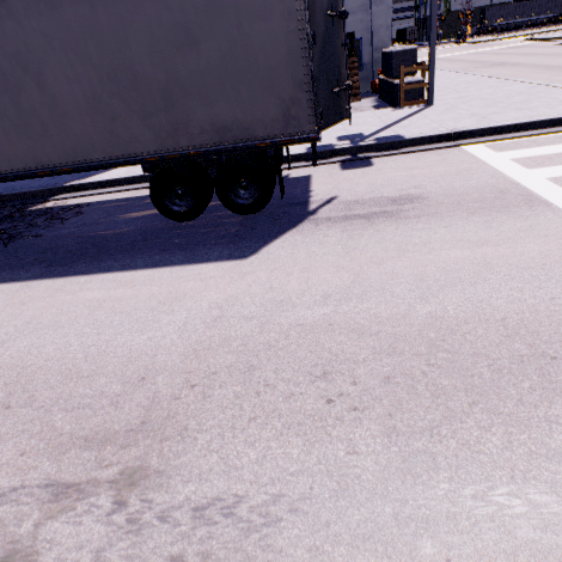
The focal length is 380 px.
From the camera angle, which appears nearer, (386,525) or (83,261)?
(386,525)

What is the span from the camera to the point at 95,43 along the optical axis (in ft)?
20.0

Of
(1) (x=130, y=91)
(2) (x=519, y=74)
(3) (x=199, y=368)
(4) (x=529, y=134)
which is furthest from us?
(2) (x=519, y=74)

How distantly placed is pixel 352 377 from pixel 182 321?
220 cm

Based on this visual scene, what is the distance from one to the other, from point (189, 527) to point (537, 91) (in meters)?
15.9

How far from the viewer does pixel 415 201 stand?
6625 millimetres

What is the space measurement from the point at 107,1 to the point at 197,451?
6.41 m

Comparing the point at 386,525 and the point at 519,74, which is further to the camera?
the point at 519,74

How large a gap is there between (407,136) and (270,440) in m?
8.89

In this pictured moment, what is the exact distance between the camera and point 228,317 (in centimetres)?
449

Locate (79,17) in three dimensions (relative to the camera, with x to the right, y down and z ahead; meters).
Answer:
(-3.02, -3.98, 5.93)

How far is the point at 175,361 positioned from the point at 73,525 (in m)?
1.58

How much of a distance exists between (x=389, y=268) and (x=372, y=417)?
2343 millimetres

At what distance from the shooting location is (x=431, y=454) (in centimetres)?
263

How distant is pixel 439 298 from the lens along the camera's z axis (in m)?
4.14

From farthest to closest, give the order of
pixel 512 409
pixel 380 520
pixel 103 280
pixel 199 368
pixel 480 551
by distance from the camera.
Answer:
1. pixel 103 280
2. pixel 199 368
3. pixel 512 409
4. pixel 380 520
5. pixel 480 551

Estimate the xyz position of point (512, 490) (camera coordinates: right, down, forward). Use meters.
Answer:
(1.46, 1.32, 2.34)

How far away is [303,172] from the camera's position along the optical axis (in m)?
9.26

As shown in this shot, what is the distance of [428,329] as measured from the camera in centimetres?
374

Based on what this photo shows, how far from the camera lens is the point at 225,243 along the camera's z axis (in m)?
6.35

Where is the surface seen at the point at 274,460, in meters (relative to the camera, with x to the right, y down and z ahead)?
(-0.04, 1.32, 2.81)

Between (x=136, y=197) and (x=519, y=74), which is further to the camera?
(x=519, y=74)

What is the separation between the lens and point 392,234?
5.65 m
